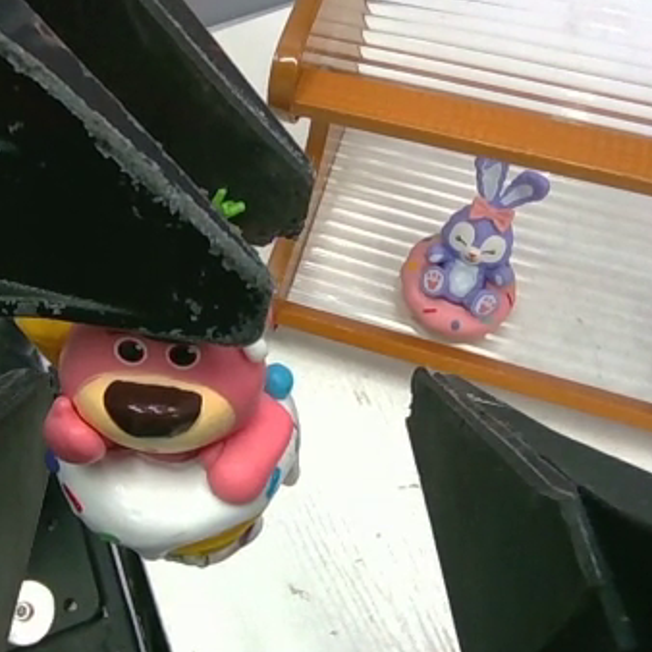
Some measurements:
Ignoring the half of the frame that the pink bear toy is missing from, which half remains to look at, right or left?
Left.

Bucketing x into two bins where bin 0 is the right half, which does the pink bear toy fall in, column 0 or column 1?
Column 1.

